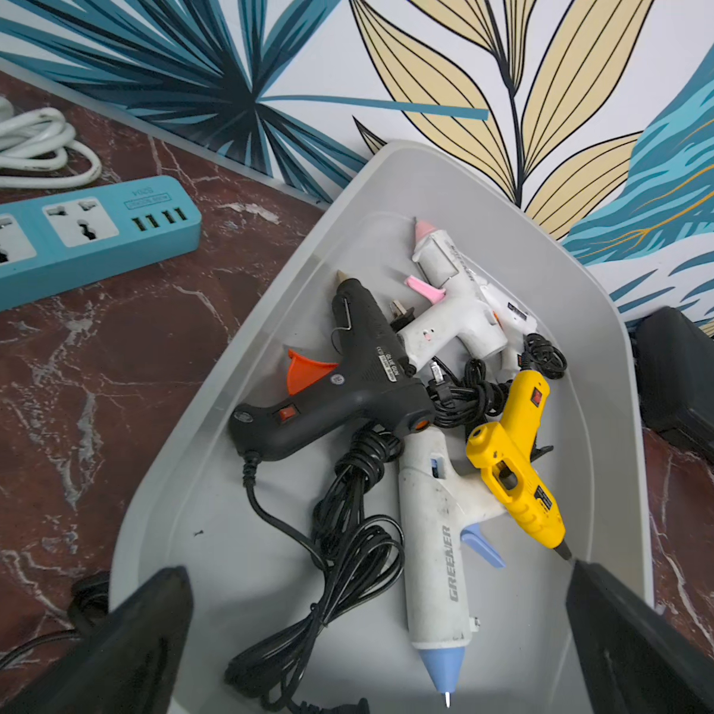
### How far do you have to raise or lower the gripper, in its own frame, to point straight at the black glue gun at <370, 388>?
It's 0.063 metres down in the gripper's frame.

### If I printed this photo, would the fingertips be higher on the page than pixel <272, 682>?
Yes.

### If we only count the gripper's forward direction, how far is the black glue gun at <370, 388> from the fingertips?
Still 0.187 metres.

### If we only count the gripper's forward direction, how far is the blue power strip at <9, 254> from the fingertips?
Still 0.182 metres.

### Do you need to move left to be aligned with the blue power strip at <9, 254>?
Yes.

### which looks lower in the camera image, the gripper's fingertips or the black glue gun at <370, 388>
In the camera image, the gripper's fingertips appear lower than the black glue gun at <370, 388>.

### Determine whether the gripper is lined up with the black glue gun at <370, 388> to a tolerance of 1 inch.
No.

